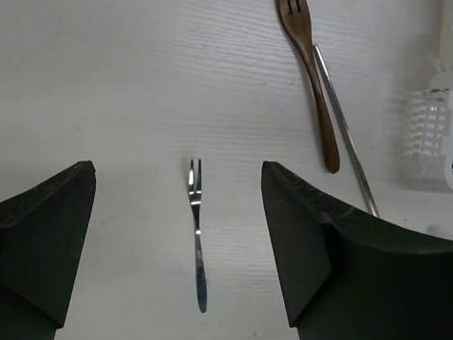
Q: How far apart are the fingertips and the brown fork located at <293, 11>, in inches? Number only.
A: 7.6
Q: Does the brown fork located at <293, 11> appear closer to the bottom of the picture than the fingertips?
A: no
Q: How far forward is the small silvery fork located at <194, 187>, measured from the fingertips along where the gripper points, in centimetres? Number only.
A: 6.3
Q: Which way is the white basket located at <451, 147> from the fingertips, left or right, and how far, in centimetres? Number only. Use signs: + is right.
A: 20.5
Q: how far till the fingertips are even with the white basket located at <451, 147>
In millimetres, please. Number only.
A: 82
